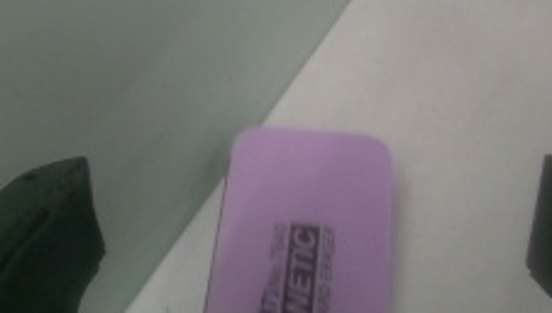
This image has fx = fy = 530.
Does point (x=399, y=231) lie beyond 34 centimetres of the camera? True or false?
false
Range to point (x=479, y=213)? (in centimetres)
approximately 18.7 centimetres
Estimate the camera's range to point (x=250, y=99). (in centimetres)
approximately 19.2 centimetres
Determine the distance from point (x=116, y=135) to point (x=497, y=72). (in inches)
approximately 5.9 inches
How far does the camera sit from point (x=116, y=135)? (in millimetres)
approximately 149 millimetres
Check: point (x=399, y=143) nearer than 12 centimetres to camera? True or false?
false
